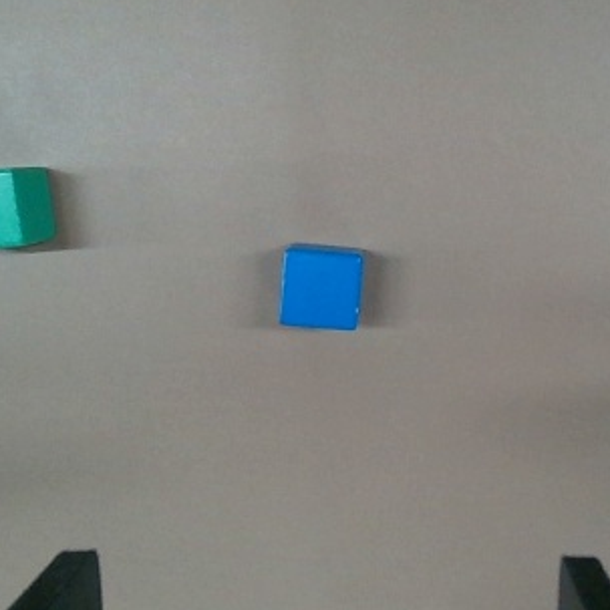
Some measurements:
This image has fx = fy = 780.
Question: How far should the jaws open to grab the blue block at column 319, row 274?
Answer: approximately 5.0 cm

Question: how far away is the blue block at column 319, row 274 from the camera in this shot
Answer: approximately 49.6 cm

